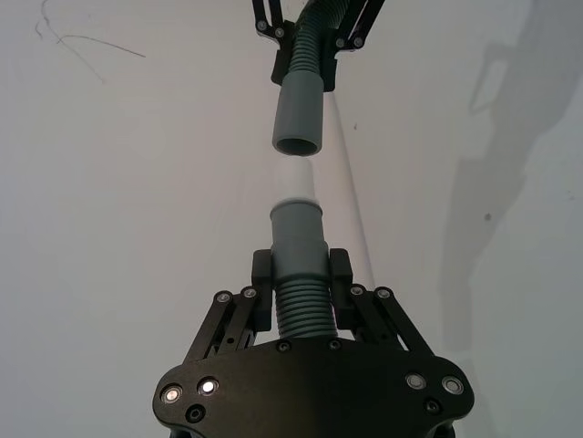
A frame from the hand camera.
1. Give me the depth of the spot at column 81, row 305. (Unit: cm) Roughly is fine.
The spot at column 81, row 305 is at a depth of 32 cm.
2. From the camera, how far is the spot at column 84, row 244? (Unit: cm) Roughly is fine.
From where the picture was taken, the spot at column 84, row 244 is about 34 cm away.
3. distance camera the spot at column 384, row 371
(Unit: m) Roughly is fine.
The spot at column 384, row 371 is at a depth of 0.10 m.
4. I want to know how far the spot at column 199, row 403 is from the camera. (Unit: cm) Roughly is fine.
Looking through the camera, the spot at column 199, row 403 is about 10 cm away.
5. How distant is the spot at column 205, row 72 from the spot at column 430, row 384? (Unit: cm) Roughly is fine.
Between the spot at column 430, row 384 and the spot at column 205, row 72, the distance is 43 cm.
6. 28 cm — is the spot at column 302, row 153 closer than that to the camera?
yes
